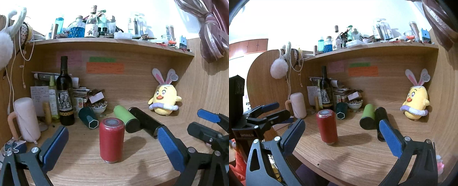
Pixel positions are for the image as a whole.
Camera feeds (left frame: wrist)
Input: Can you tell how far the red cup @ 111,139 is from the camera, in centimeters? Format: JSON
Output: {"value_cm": 22.6}
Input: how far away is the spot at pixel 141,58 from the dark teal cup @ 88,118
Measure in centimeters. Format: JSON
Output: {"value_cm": 45.7}
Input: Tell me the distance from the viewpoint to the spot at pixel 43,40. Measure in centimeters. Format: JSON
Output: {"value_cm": 31.2}
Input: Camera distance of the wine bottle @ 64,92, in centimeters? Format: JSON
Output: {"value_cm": 39.7}
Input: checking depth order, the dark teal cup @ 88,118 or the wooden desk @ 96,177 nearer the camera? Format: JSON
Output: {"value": "wooden desk"}
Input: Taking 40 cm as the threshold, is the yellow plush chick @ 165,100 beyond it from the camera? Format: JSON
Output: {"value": true}
